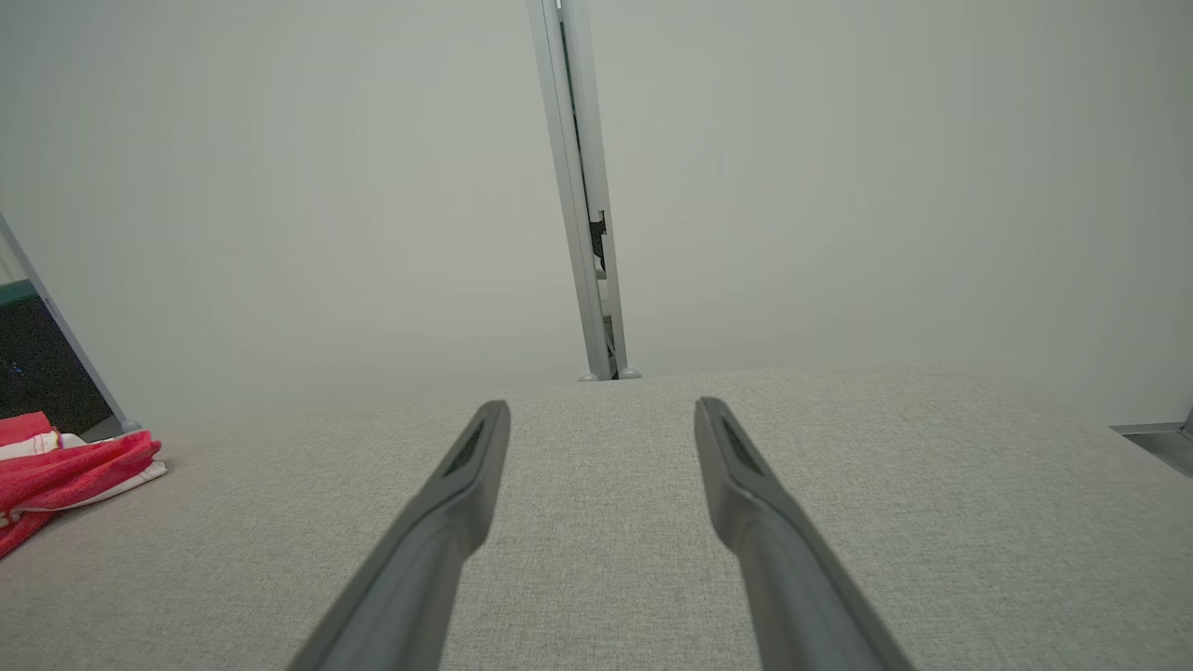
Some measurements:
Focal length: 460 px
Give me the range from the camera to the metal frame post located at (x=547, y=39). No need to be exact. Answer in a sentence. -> The camera depth at the metal frame post located at (x=547, y=39) is 583mm.
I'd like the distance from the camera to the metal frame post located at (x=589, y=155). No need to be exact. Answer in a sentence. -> From the viewpoint of this photo, the metal frame post located at (x=589, y=155) is 644mm away.
